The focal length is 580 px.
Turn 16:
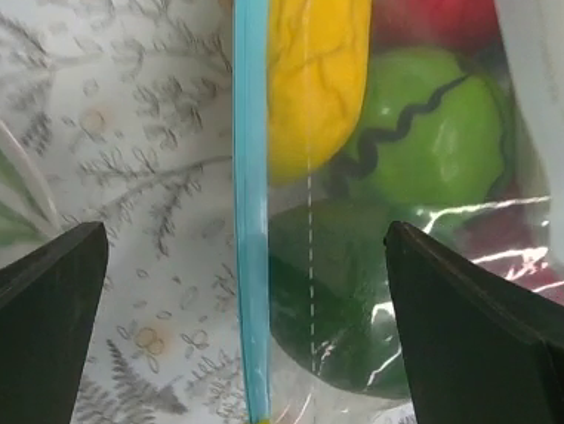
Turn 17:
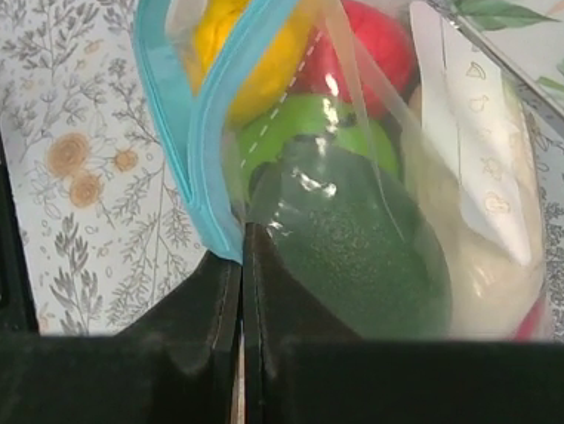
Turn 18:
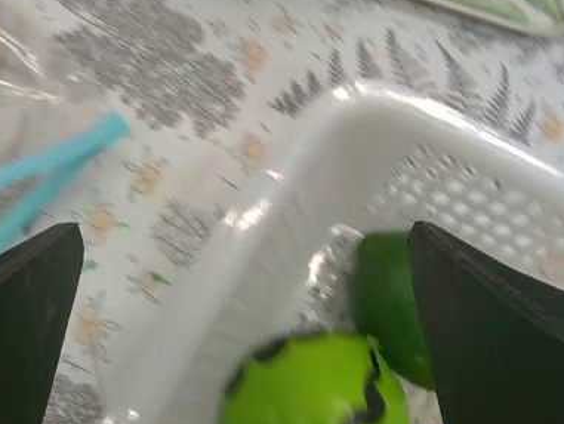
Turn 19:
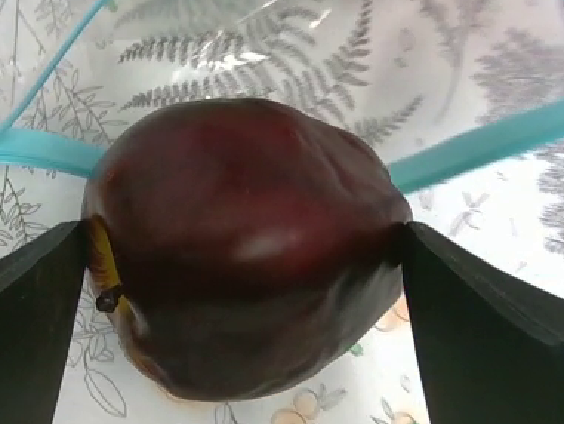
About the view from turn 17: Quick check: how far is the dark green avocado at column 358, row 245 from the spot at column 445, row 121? 7.7 cm
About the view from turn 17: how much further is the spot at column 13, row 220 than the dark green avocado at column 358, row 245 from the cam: 28.3 cm
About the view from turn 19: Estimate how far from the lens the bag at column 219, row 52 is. 21.3 cm
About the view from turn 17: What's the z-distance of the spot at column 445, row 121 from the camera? 22.6 cm
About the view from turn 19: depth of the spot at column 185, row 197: 12.1 cm
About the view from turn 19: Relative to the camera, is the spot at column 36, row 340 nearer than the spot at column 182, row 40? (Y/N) Y
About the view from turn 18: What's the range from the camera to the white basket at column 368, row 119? 23.1 cm
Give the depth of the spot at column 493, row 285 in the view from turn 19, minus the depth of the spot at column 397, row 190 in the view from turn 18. -18.2 cm
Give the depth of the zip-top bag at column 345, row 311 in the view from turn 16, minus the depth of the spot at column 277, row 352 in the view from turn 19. 5.9 cm
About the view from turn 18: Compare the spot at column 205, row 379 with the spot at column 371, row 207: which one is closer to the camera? The spot at column 205, row 379
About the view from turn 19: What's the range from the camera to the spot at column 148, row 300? 12.7 cm
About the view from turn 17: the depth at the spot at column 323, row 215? 17.4 cm
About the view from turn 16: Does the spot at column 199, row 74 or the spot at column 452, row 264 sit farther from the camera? The spot at column 199, row 74
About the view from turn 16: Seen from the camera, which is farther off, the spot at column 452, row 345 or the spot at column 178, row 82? The spot at column 178, row 82
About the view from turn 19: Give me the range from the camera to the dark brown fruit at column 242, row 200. 12.0 cm
